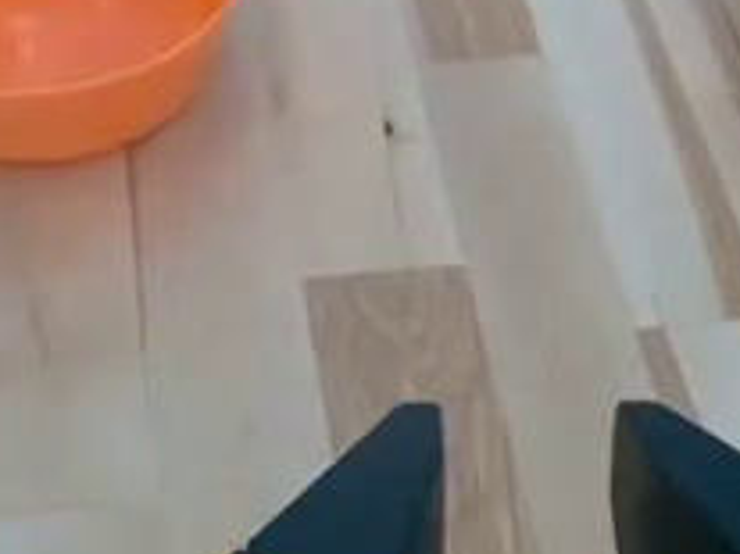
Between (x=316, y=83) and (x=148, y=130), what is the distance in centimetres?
5.6

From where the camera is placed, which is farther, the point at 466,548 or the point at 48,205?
the point at 48,205

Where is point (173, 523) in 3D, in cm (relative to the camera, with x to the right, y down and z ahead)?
(-4.6, 5.8, 27.9)

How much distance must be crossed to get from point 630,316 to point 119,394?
14.0 centimetres

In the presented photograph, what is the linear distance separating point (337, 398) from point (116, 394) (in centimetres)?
5.6

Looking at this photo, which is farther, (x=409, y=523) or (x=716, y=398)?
(x=716, y=398)

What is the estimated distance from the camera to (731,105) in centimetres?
37.0

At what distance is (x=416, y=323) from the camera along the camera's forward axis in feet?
1.033

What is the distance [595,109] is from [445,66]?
4.9cm

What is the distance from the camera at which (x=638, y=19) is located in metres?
0.385

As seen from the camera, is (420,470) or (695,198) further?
(695,198)

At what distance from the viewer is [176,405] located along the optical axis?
0.294 m

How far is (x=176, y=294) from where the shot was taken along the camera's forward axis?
0.310 m

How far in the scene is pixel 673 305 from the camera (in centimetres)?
32.8

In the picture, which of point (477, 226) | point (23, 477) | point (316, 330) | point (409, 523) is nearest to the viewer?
point (409, 523)

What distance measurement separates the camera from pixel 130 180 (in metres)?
0.327

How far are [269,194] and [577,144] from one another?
0.096 meters

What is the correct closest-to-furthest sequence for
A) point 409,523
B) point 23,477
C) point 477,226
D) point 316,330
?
point 409,523 < point 23,477 < point 316,330 < point 477,226

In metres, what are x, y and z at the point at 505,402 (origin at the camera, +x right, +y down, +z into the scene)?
(0.036, 0.033, 0.306)

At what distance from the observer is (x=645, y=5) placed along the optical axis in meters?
0.389

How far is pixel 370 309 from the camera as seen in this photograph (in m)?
0.315

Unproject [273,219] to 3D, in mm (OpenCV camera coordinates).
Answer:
(-27, -16, 326)

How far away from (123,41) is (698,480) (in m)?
0.293
